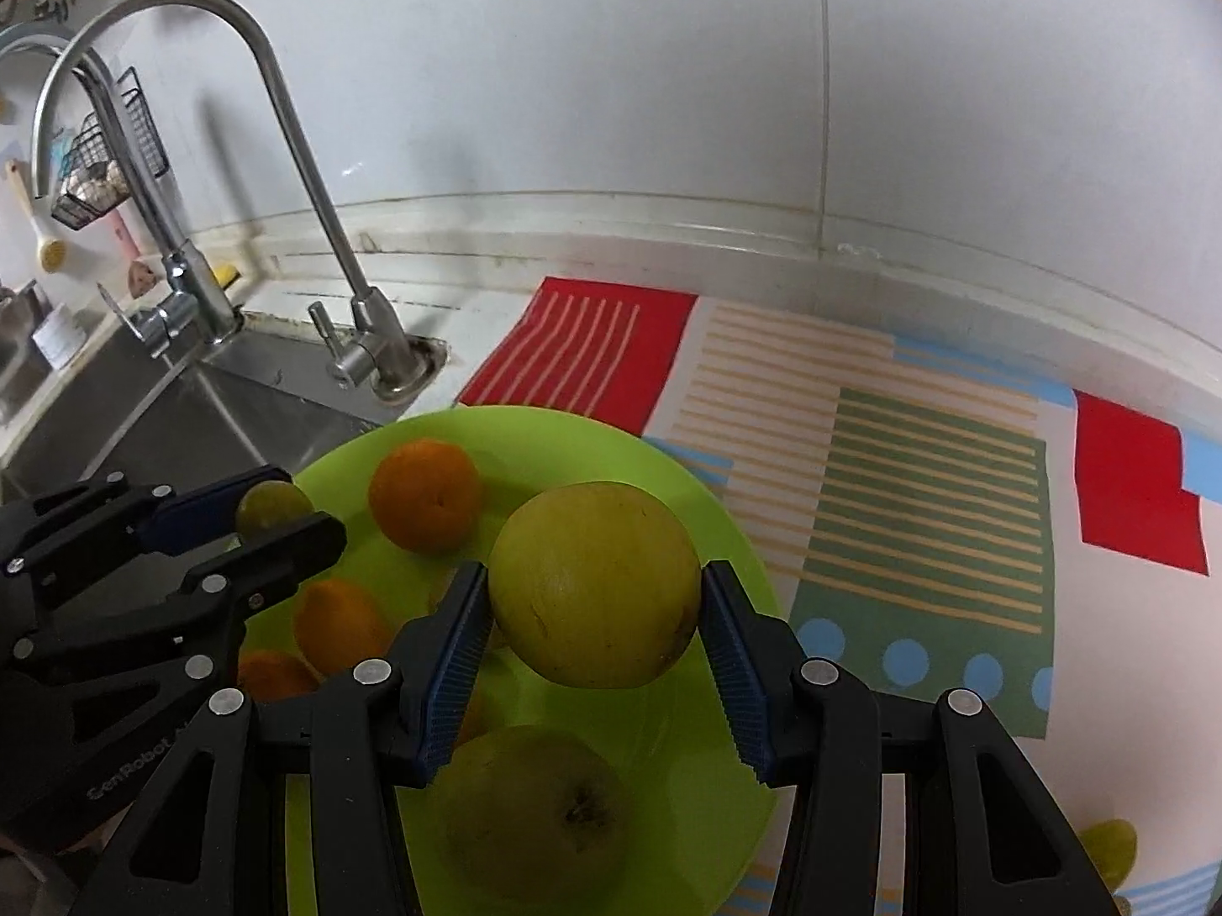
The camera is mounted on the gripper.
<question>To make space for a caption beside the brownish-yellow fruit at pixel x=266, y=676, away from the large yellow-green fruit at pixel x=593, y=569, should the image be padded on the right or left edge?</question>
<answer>left</answer>
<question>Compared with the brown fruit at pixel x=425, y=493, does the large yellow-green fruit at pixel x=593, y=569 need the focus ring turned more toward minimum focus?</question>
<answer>yes</answer>
